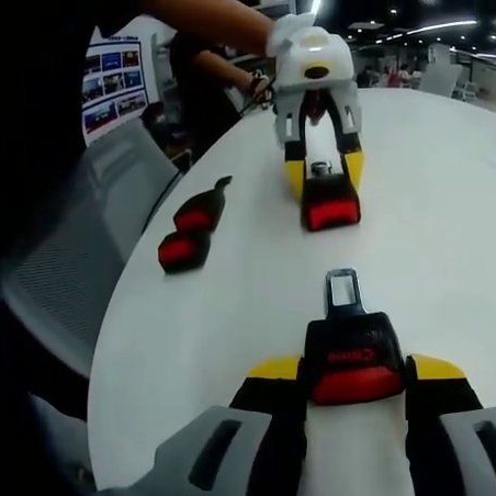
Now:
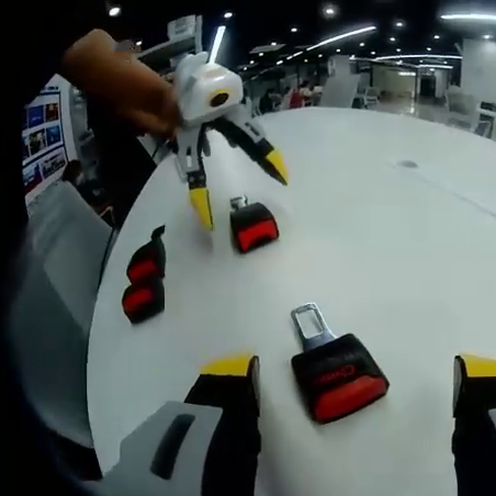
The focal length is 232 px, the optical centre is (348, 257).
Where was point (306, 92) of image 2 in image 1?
[405, 75]
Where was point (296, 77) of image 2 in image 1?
[396, 59]
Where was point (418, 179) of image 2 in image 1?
out of view
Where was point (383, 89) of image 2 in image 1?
[482, 87]
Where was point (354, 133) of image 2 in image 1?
[455, 122]
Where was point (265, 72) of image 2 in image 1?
[363, 49]
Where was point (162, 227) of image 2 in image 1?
[229, 178]
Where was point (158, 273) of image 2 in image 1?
[209, 226]
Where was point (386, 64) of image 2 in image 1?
[487, 62]
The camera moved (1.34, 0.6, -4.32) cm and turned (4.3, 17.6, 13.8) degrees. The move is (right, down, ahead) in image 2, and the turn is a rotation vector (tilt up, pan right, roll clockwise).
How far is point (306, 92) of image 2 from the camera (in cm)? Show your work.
Same point in image 1: (405, 75)
Lens distortion: too large to triangulate
Estimated depth ≈ 397.8 cm
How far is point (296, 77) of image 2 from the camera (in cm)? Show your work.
Same point in image 1: (396, 59)
Lens distortion: too large to triangulate
Estimated depth ≈ 434.2 cm
